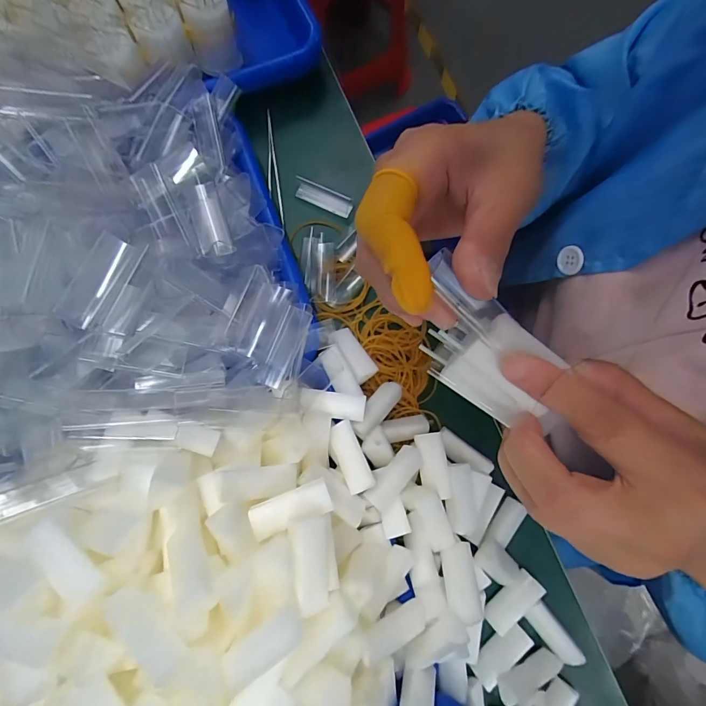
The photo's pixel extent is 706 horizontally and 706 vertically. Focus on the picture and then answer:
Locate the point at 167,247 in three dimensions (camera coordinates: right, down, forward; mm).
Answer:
(-114, -65, 240)

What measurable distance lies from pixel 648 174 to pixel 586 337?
0.336ft

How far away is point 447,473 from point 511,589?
3.96 inches

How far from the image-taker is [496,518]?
0.289m

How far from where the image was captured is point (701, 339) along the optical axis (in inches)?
8.61

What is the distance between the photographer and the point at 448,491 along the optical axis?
268 millimetres

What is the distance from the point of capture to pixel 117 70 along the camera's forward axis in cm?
30.7

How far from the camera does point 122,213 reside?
0.800ft

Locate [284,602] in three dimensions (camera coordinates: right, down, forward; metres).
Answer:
(-0.033, 0.121, 0.190)

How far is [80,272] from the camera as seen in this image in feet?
0.773

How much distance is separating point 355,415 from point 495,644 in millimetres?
195

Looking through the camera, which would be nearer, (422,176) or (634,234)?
(422,176)

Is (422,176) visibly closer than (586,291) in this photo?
Yes

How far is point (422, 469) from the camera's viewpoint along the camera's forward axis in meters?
0.273

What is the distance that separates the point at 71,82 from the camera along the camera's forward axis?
0.908 ft

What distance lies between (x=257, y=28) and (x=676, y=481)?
1.583 feet

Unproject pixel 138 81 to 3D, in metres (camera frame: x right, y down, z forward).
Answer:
(-0.173, -0.219, 0.315)

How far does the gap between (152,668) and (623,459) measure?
0.214m

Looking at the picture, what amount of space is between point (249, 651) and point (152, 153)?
0.324 m

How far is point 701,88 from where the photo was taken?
0.219m

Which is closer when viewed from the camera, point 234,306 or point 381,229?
point 381,229

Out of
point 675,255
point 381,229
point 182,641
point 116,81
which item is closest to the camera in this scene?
point 381,229

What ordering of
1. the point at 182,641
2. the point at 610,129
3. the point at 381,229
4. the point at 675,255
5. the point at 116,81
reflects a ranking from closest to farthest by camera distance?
1. the point at 381,229
2. the point at 182,641
3. the point at 675,255
4. the point at 610,129
5. the point at 116,81
